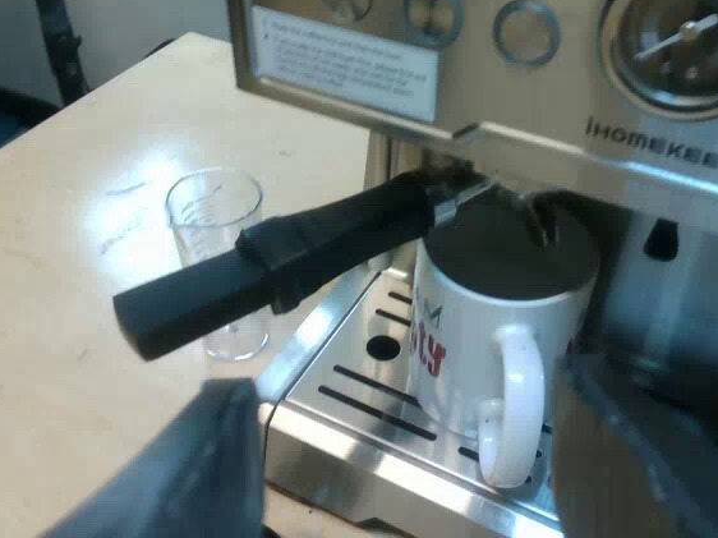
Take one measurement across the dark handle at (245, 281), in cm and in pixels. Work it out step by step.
True size ≈ 12.3 cm
Endpoints: (128, 341), (435, 185)
Size in pixels = √((435 − 128)² + (341 − 185)²) = 344 px
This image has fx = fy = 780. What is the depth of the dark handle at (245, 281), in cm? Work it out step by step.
Depth = focal length × true size ÷ size in pixels = 780 × 12.3 ÷ 344 = 27.9 cm
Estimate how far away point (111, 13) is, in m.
1.647
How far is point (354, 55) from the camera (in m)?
0.260
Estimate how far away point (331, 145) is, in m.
0.666
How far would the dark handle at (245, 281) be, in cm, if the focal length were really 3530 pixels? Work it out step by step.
Depth = focal length × true size ÷ size in pixels = 3530 × 12.3 ÷ 344 = 126.2 cm
